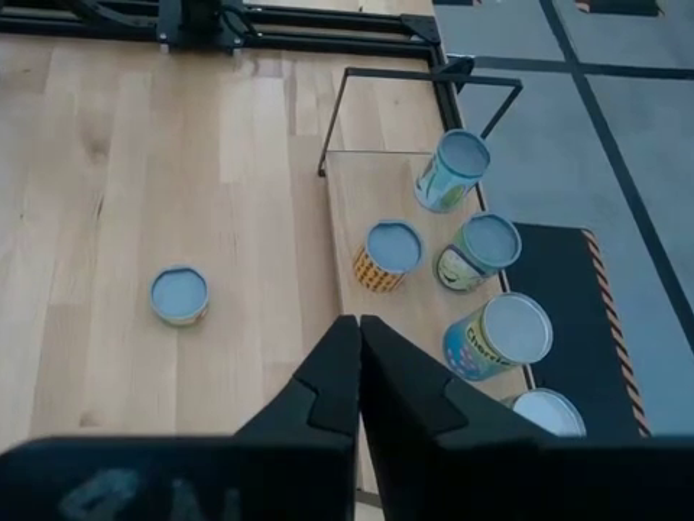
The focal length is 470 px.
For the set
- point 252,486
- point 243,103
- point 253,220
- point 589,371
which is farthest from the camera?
point 589,371

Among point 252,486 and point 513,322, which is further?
point 513,322

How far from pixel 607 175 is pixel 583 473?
7.415 ft

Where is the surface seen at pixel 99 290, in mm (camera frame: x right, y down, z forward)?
(-284, 34, 511)

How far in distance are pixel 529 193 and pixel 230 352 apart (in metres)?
1.63

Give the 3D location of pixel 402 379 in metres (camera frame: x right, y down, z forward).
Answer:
(0.008, 0.018, 0.073)

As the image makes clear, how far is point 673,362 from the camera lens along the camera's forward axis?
5.556 feet

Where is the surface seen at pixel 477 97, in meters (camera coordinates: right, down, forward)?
(0.550, -0.692, 2.031)

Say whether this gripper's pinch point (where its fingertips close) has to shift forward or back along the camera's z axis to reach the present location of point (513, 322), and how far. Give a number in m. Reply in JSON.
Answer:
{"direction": "forward", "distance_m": 0.343}

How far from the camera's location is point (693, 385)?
1.67 m

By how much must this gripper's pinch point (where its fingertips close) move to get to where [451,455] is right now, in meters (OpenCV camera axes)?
(0.010, 0.004, -0.056)

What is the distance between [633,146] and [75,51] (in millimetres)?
2202

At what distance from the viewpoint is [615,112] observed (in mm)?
2186

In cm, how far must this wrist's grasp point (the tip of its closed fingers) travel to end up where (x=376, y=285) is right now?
41.8

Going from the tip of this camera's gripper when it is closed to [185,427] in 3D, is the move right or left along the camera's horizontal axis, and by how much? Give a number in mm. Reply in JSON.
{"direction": "left", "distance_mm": 170}

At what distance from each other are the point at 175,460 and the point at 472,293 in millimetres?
558

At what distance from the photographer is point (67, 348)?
479mm

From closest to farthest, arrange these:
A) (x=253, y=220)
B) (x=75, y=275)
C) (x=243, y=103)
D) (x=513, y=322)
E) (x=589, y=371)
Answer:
(x=513, y=322) → (x=75, y=275) → (x=253, y=220) → (x=243, y=103) → (x=589, y=371)

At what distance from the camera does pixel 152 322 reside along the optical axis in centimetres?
51.1

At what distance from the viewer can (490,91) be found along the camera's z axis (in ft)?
6.76

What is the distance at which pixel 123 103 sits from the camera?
0.62 metres

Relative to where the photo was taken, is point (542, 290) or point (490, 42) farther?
point (490, 42)

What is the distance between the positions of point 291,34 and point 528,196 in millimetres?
1380

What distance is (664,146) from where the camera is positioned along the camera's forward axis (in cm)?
215.8

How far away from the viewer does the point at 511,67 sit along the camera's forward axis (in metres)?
2.16

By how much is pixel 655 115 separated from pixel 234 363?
2.44 meters

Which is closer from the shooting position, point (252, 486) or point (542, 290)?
point (252, 486)
